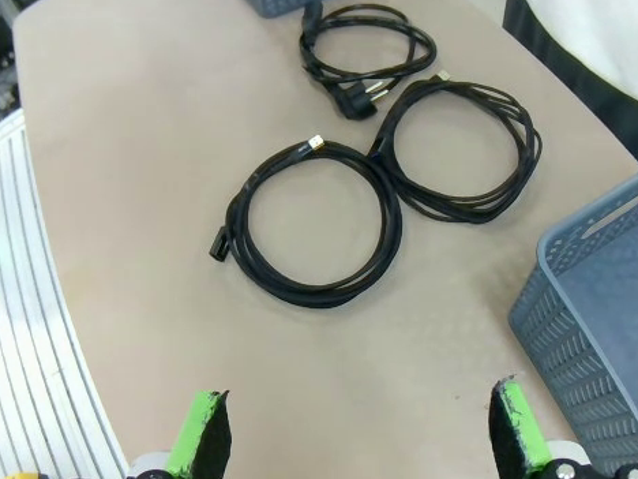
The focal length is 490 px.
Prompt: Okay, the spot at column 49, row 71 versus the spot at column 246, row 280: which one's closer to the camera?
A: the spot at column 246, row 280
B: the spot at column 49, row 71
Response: A

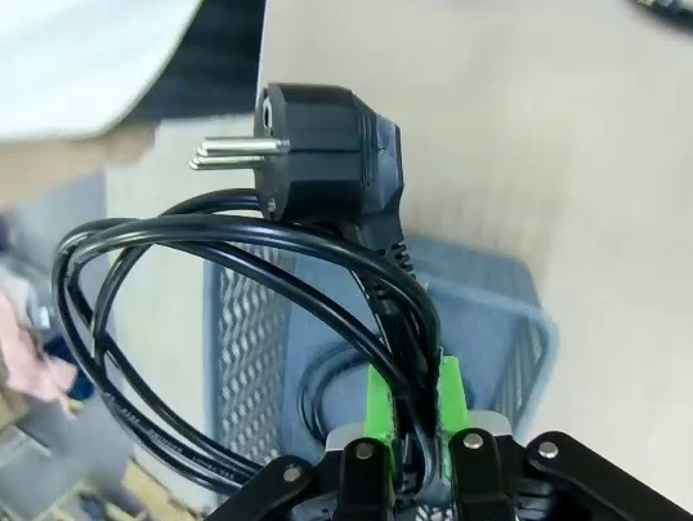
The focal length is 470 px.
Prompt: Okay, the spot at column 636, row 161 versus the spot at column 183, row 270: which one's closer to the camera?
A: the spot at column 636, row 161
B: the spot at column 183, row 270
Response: A

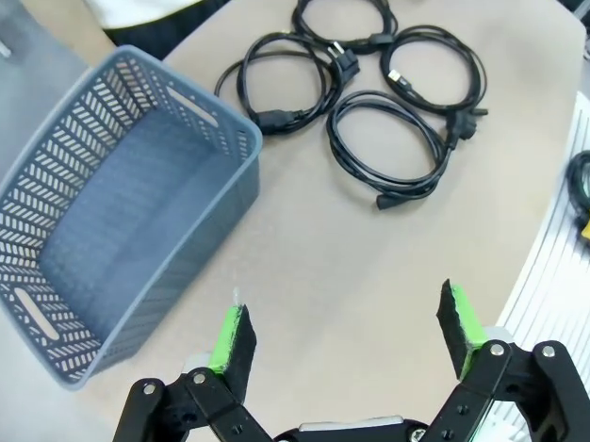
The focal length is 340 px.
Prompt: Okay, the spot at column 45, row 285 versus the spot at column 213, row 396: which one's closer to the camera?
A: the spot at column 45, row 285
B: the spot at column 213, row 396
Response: B

